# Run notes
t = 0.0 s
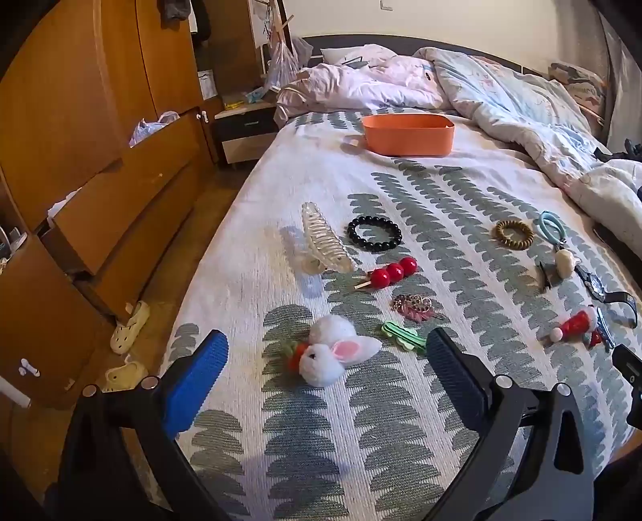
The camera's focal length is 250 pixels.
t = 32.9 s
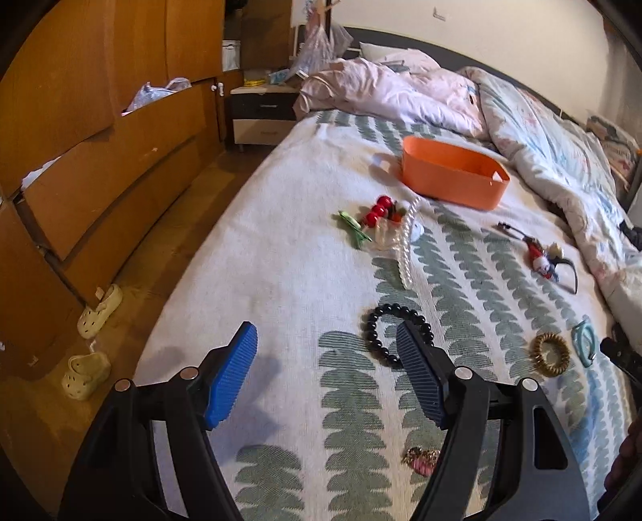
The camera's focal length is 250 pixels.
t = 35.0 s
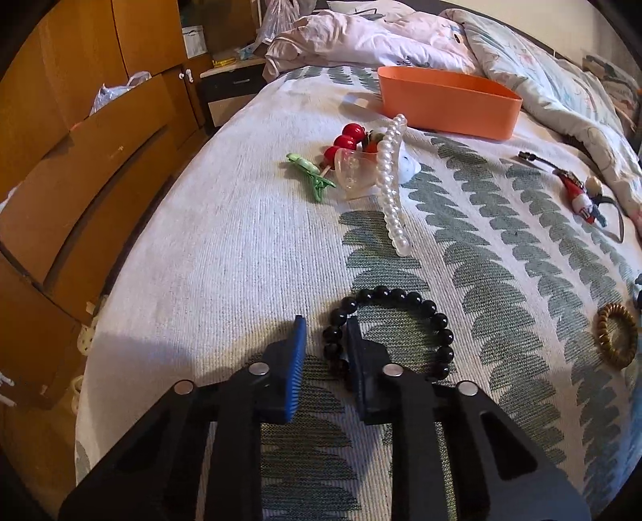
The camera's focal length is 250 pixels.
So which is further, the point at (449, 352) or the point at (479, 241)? The point at (479, 241).
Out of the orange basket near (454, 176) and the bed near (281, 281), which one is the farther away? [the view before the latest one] The orange basket.
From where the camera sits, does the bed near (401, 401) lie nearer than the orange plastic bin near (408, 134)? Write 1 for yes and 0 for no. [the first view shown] 1
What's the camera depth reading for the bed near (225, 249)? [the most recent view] 14.8cm.
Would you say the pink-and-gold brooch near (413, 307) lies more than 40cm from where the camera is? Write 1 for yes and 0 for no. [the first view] 0
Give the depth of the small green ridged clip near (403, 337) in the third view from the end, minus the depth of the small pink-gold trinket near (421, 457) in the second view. 6.1cm.
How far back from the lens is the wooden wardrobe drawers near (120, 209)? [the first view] 56.9cm.
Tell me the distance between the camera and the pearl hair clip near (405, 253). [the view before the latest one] 24.3cm.
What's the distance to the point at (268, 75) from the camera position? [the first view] 104.6cm.
